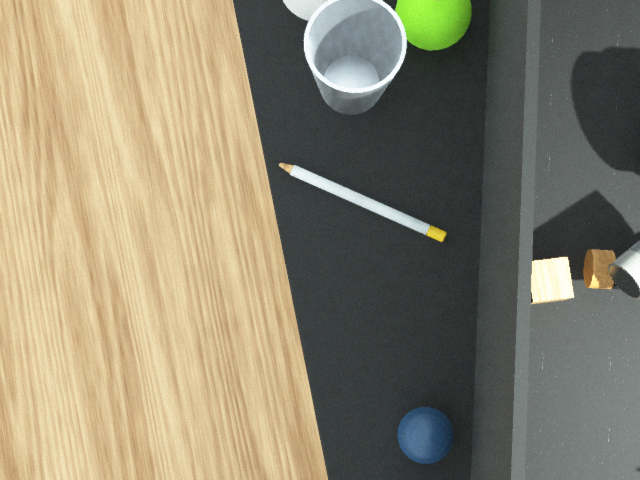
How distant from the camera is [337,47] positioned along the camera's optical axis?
0.824m

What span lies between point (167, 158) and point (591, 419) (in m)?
1.054

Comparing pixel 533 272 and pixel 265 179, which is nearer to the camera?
pixel 533 272

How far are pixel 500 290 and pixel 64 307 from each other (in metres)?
1.107

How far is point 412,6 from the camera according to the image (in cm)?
80.3

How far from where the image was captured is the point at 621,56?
0.847m

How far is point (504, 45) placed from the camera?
767 millimetres

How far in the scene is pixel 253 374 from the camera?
1667mm

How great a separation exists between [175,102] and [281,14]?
89.6 centimetres

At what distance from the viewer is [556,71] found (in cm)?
84.5

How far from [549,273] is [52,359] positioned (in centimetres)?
108.3

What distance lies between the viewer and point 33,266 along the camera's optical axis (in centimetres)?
169.0

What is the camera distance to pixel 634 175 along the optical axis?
834 millimetres

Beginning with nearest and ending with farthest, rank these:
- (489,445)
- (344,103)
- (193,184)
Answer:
(489,445) < (344,103) < (193,184)

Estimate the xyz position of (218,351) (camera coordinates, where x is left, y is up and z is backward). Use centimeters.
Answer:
(16.5, -18.1, -167.2)

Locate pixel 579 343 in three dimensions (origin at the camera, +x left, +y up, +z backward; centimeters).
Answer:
(-20.6, -8.2, -81.7)

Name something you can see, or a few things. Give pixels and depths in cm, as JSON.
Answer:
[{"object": "cup", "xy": [354, 52], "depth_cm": 84.0}, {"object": "cube", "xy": [551, 280], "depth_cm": 79.1}]

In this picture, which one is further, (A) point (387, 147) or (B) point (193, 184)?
(B) point (193, 184)
